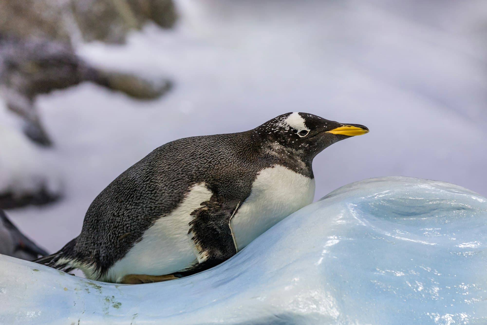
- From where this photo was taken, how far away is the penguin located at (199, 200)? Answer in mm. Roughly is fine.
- approx. 1005 mm
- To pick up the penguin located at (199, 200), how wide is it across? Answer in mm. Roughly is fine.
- approx. 232 mm
